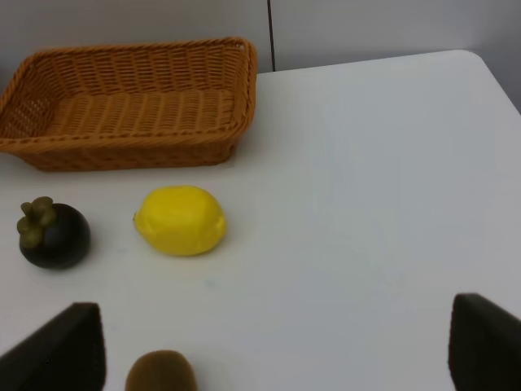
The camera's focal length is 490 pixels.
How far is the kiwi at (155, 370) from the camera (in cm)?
34.8
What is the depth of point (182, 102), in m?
0.64
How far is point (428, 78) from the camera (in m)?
0.63
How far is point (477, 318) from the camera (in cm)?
10.4
